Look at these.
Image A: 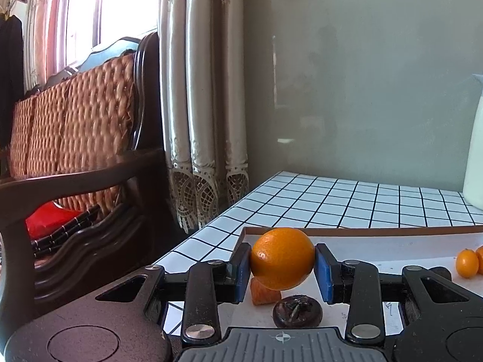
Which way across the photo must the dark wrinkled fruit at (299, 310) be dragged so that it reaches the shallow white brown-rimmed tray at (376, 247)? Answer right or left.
right
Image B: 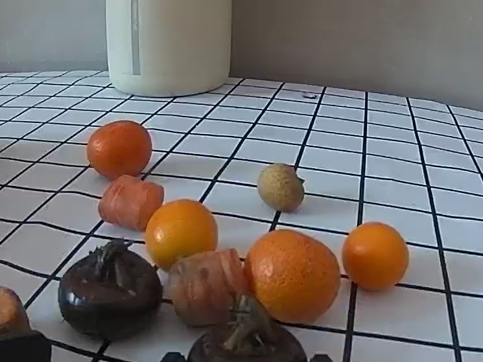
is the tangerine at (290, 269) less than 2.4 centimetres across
No.
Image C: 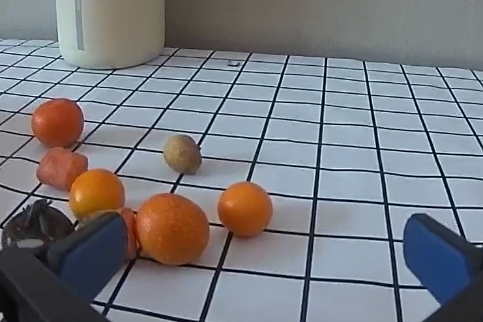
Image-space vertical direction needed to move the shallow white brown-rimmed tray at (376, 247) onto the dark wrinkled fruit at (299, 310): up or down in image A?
down
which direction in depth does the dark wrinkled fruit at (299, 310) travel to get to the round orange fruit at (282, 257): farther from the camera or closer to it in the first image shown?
closer
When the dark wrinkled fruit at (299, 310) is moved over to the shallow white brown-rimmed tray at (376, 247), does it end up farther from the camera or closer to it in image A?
farther
